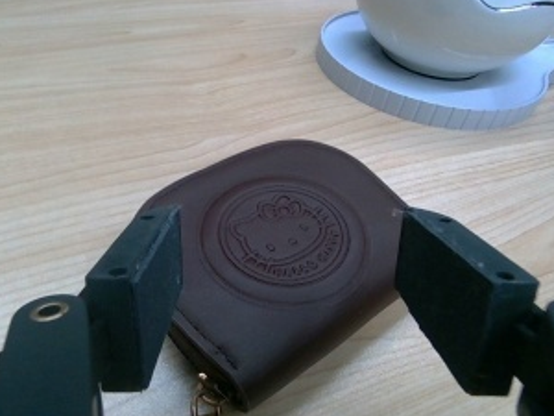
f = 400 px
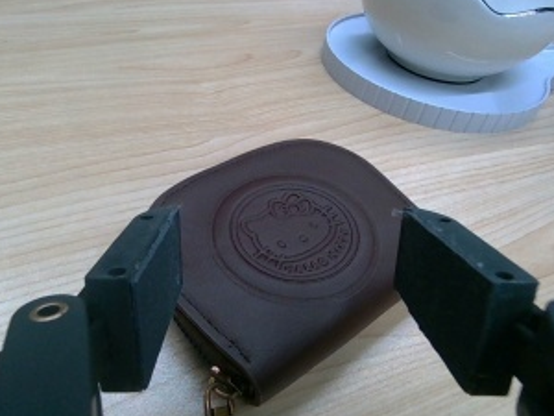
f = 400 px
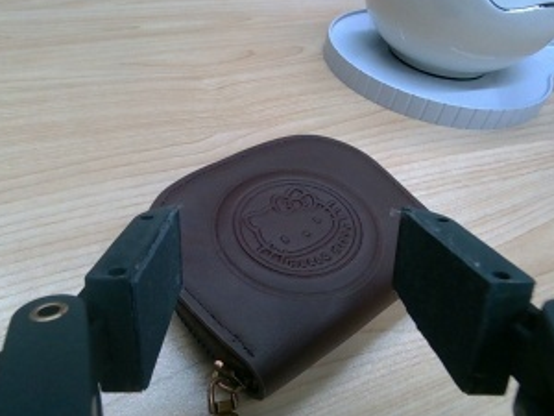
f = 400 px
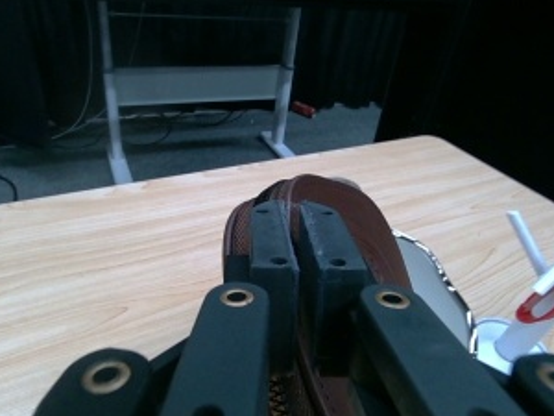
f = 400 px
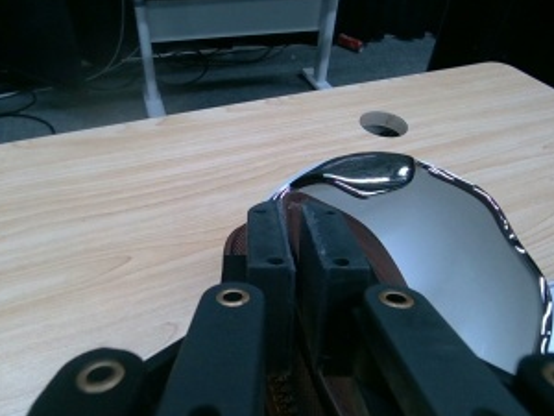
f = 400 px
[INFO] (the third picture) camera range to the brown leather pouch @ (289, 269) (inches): 5.5
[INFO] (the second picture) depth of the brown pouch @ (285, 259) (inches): 5.6
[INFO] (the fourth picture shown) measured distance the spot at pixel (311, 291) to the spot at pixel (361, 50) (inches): 97.9
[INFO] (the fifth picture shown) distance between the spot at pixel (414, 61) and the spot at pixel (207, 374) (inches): 96.4
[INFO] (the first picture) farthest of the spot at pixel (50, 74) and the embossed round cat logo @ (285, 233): spot at pixel (50, 74)
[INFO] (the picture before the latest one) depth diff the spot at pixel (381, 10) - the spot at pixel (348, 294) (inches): 44.2
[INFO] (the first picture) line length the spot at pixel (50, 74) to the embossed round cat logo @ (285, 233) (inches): 8.2
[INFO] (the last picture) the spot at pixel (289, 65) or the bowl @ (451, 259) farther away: spot at pixel (289, 65)
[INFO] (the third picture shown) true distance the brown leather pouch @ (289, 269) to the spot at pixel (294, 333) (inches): 0.9
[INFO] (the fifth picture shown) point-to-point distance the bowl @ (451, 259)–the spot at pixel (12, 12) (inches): 66.4
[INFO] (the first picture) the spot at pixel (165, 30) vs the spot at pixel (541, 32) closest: spot at pixel (541, 32)
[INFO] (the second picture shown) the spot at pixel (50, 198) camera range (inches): 7.1
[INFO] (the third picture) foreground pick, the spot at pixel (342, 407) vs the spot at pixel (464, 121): spot at pixel (342, 407)
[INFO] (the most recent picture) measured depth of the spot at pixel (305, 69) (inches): 76.9
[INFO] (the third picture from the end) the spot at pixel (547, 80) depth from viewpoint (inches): 12.2
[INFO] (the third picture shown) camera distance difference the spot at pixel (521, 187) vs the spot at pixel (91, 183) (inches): 1.8
